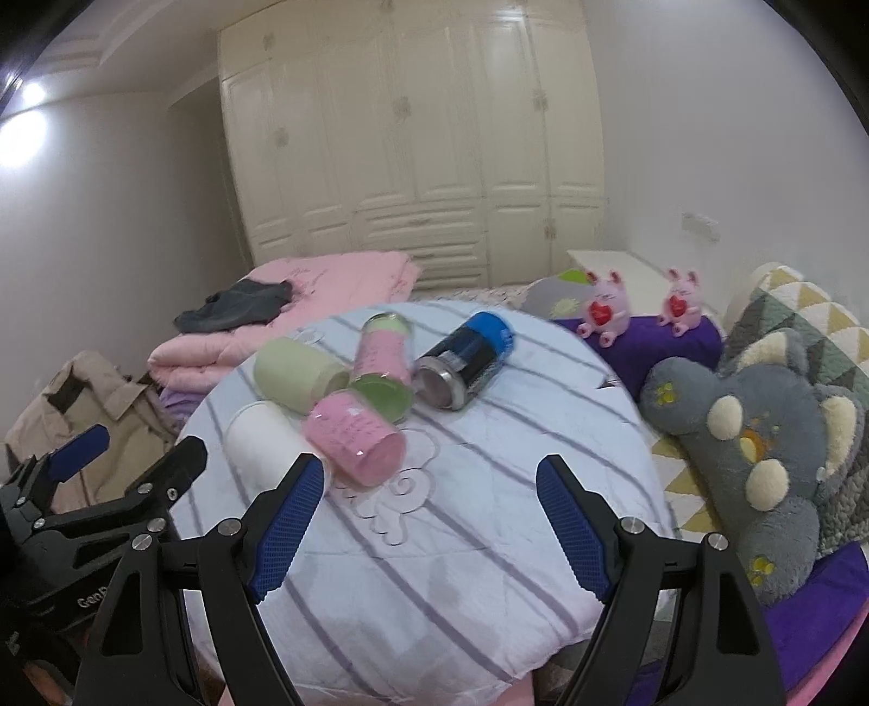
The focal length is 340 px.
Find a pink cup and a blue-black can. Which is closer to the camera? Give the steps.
Pink cup: at (342, 425), depth ≈ 25.9 cm
Blue-black can: at (457, 369), depth ≈ 31.3 cm
Compare the depths: 25.9 < 31.3
Closer: pink cup
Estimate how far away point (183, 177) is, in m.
2.04
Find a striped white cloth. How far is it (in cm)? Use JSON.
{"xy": [435, 587], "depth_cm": 19.2}
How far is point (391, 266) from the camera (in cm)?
143.1
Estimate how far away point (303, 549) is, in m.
0.22
